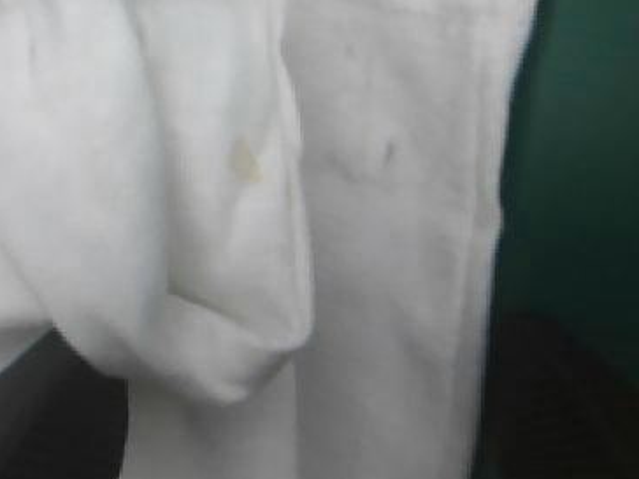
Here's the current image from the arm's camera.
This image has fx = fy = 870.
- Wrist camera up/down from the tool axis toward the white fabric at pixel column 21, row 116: up
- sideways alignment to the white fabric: 3.7 cm left
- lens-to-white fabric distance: 10.9 cm
